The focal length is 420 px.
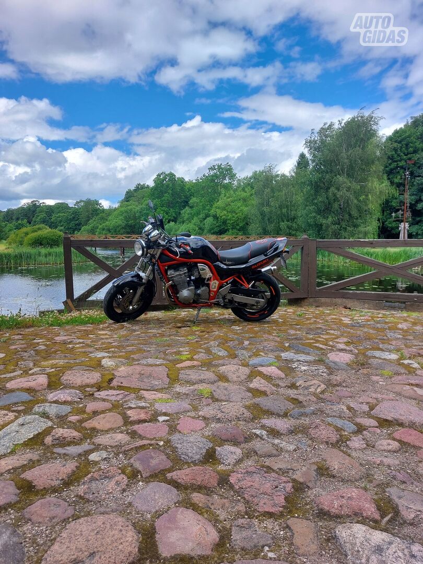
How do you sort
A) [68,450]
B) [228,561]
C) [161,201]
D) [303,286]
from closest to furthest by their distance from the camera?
1. [228,561]
2. [68,450]
3. [303,286]
4. [161,201]

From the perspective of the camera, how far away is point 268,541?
1.39 m

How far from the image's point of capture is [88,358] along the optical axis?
3.57 m

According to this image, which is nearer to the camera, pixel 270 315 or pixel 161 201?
pixel 270 315

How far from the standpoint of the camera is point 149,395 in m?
2.69

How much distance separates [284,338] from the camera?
15.1ft

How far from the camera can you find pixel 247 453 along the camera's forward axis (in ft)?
6.50

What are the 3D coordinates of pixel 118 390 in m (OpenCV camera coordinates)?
(-0.61, 0.70, 2.74)

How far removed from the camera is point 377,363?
3619 millimetres

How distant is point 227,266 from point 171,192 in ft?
242

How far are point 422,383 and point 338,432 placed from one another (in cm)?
120

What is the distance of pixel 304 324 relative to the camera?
222 inches

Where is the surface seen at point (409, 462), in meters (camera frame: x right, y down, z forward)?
(0.93, 0.85, 1.98)

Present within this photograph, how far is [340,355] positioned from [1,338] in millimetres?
3631

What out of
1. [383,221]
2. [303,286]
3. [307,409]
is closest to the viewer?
[307,409]

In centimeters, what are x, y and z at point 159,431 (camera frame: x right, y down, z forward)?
(-26, 76, 215)

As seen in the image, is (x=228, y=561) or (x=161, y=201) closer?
(x=228, y=561)

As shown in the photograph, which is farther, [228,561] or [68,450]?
[68,450]

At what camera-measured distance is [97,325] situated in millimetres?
5699

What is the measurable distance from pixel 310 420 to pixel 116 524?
4.30 feet

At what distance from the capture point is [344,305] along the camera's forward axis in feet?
25.2

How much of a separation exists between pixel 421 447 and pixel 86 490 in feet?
5.30

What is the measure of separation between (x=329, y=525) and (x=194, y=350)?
2561 millimetres
